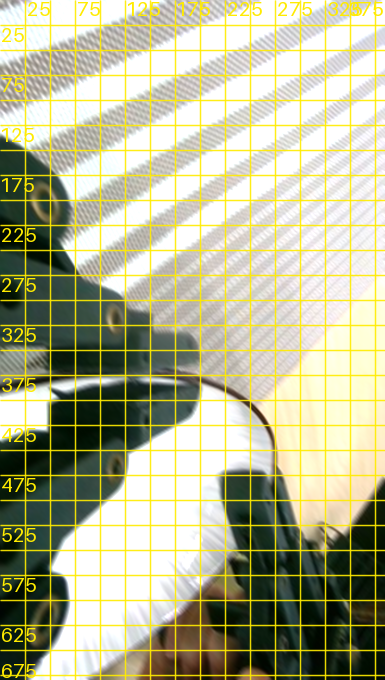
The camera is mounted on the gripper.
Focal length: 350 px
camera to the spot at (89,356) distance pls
Approximately 78 mm
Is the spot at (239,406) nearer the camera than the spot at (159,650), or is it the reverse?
The spot at (239,406)
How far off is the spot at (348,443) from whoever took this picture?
Approximately 459 mm
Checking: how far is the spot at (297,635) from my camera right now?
Approximately 156 mm
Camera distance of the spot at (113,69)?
Approximately 133 mm
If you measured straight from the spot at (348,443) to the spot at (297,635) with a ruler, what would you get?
Approximately 343 mm
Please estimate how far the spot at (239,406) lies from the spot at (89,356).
Approximately 90 mm
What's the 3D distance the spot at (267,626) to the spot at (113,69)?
Approximately 239 mm
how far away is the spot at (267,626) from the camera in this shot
Approximately 151 mm
